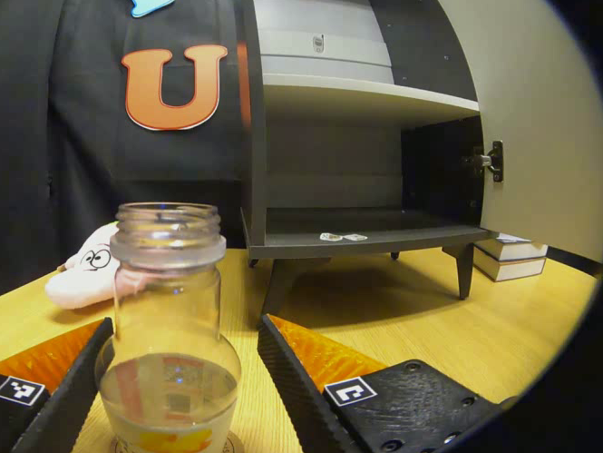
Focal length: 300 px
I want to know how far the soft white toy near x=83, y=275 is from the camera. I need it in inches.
11.7
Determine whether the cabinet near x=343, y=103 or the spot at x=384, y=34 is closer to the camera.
cabinet near x=343, y=103
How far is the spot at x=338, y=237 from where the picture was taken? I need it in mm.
358
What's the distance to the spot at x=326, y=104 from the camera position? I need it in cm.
35.9
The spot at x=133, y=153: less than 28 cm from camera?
no
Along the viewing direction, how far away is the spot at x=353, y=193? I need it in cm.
59.2
